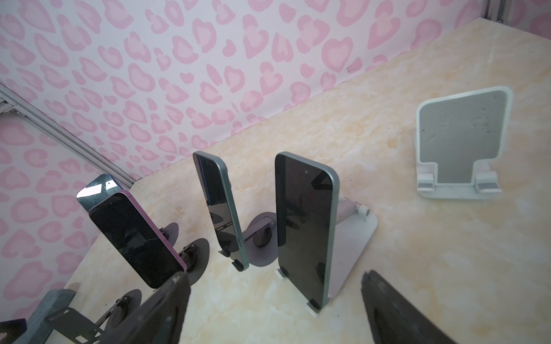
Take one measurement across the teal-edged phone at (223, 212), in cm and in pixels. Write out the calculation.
Physical span ~ 15.1 cm
Edge pixels: (207, 153), (240, 270)
Span in the image = sqrt((240 - 207)**2 + (270 - 153)**2) = 122 px
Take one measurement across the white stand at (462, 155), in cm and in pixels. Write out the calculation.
Physical span ~ 10.5 cm
Edge pixels: (462, 198), (464, 92)
Span in the image = sqrt((464 - 462)**2 + (198 - 92)**2) = 106 px
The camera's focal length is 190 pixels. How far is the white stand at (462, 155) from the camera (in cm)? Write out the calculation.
Depth = focal length * physical span / span in the image = 190 * 10.5 / 106 = 18.8 cm
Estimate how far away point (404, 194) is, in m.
0.247
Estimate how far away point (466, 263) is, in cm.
18.1
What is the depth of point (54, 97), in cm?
59.5
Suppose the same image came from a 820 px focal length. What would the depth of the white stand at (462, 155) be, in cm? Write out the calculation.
Depth = focal length * physical span / span in the image = 820 * 10.5 / 106 = 81.2 cm
